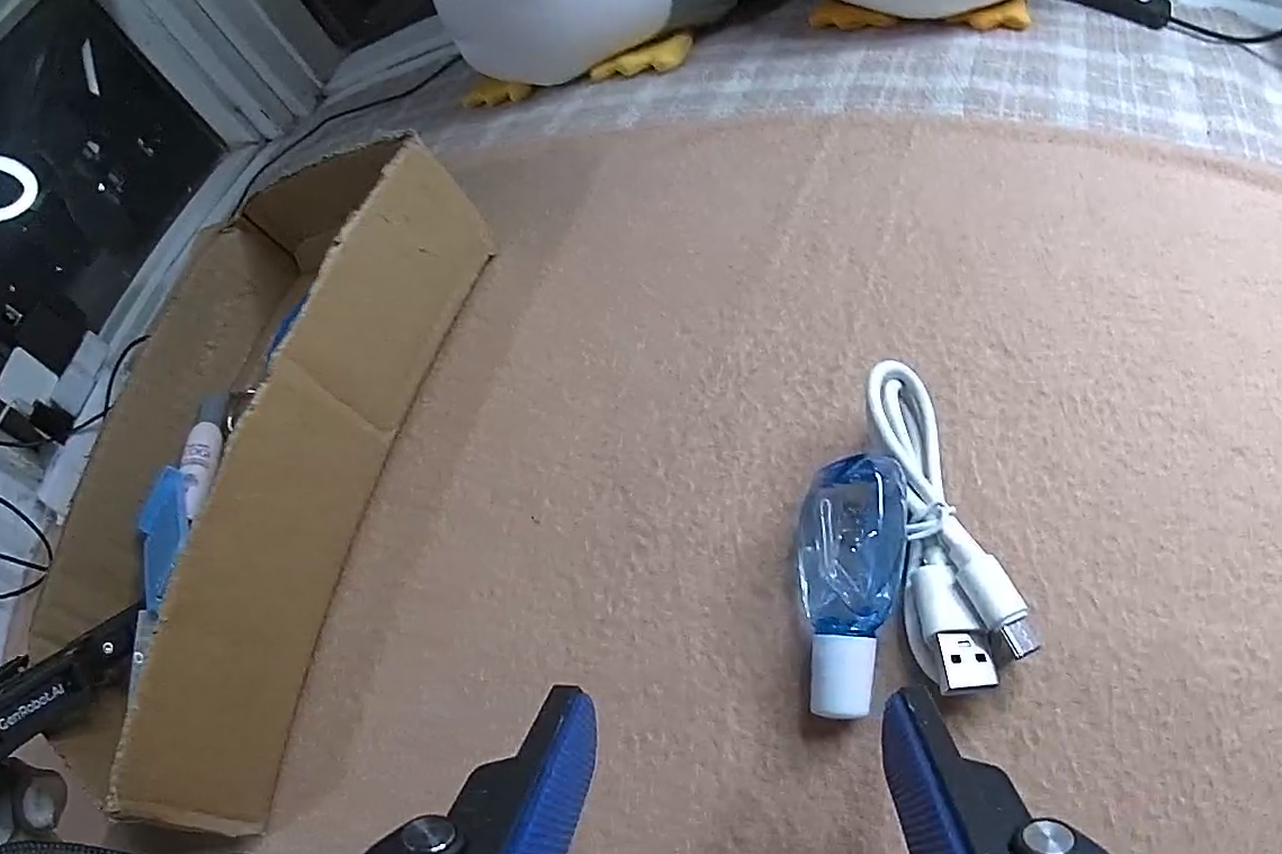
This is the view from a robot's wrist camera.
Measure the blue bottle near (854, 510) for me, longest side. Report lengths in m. Roughly 0.057 m.
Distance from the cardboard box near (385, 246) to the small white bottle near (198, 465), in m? Roughly 0.152 m.
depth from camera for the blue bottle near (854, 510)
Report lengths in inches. Close to 5.9 in.
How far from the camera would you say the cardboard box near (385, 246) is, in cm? 20.0 cm, roughly.
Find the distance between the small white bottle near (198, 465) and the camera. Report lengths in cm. I'd say 24.7 cm.
